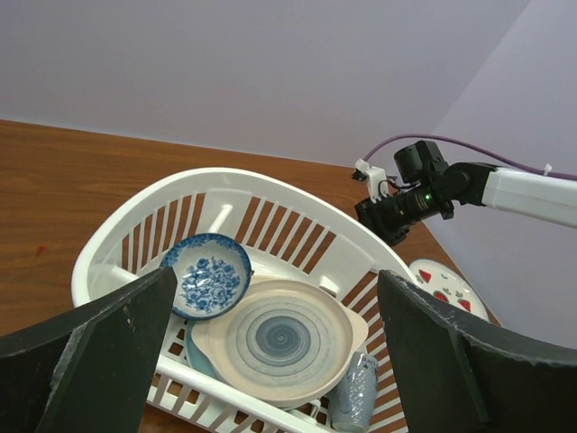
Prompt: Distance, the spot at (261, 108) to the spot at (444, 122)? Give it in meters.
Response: about 0.557 m

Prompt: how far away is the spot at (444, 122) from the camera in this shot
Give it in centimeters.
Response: about 101.0 cm

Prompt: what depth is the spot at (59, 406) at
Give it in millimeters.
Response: about 74 mm

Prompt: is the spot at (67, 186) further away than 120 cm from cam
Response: no

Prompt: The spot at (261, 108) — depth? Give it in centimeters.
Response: about 77.7 cm

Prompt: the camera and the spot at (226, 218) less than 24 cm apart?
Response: no

